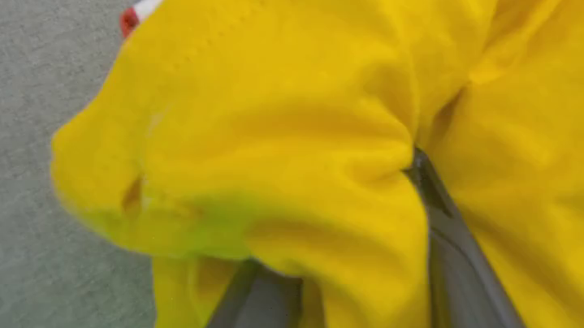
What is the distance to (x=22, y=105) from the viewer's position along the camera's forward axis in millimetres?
120

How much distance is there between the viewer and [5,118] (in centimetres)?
11.9

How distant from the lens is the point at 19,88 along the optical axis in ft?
0.400

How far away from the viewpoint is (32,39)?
0.415 ft

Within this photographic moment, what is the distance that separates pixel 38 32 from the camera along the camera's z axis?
127 mm

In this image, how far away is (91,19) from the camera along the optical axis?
13.0 centimetres

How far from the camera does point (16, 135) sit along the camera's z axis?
0.117m

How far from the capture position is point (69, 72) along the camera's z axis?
0.125m

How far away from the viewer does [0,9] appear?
12.8 centimetres
